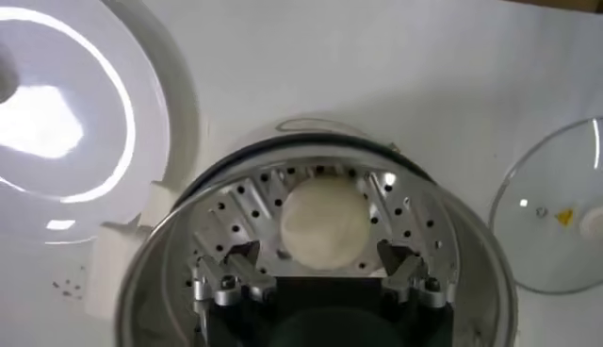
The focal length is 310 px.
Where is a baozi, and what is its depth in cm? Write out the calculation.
Pixel: (325, 221)
Edges: (325, 177), (325, 269)
Size in pixels = 269 − 177 = 92 px
Physical size ≈ 7.3 cm
Distance from the camera = focal length × physical size / size in pixels = 310 × 7.3 / 92 = 24.6 cm
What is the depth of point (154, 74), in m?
0.336
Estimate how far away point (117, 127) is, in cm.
37.2
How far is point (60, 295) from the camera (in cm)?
44.9
